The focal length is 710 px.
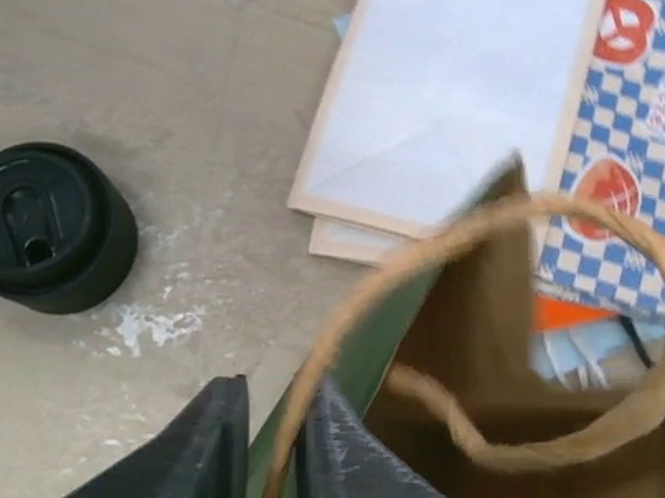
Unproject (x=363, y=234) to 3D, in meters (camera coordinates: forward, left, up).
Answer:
(0.427, -0.018, 0.008)

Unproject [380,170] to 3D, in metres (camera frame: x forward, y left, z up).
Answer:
(0.424, -0.028, 0.046)

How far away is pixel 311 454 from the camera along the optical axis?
0.10m

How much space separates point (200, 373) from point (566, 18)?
31.1 cm

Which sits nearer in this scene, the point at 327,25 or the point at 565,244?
the point at 565,244

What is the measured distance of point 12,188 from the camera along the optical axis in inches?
14.51

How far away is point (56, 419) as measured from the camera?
403 mm

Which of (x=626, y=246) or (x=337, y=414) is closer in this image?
(x=337, y=414)

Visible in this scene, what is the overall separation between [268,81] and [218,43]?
4.3 cm

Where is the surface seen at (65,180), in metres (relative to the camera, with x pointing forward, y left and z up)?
(0.371, 0.142, 0.036)

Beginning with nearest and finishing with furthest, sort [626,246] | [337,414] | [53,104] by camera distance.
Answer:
1. [337,414]
2. [626,246]
3. [53,104]

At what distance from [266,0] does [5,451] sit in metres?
0.33

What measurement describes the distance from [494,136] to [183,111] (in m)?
0.19

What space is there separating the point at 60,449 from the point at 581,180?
33.9cm

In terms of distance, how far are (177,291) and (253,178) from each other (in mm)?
84

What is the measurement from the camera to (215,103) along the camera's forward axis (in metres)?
0.46

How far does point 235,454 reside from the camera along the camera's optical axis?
0.11m

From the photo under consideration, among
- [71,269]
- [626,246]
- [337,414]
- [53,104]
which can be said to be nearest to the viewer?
[337,414]

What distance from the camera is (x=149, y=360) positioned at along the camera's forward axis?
1.360ft

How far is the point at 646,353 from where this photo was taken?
408mm

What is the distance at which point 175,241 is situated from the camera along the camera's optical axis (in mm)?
433

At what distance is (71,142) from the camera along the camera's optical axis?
0.45 m

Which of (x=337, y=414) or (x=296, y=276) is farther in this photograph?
(x=296, y=276)
